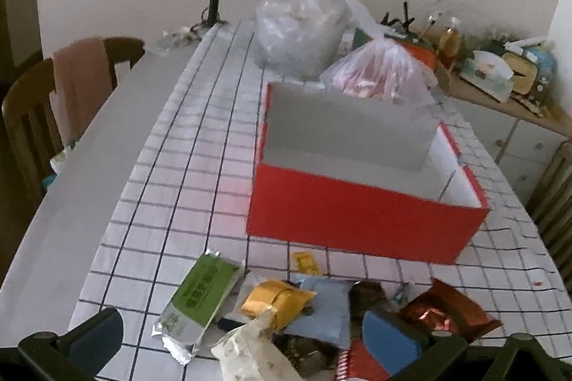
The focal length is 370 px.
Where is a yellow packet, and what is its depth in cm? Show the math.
Location: (277, 295)
Endpoints: (252, 289), (298, 314)
Size in the image = √((298 − 252)² + (314 − 289)²) = 52 px
True size ≈ 4.9 cm
Distance from the camera = focal length × true size ÷ size in the image = 370 × 4.9 ÷ 52 = 34.9 cm
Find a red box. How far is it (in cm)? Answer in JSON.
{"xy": [362, 199], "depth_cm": 36.8}
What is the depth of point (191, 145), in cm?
55.4
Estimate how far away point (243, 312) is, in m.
0.342
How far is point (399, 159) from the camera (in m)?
0.563
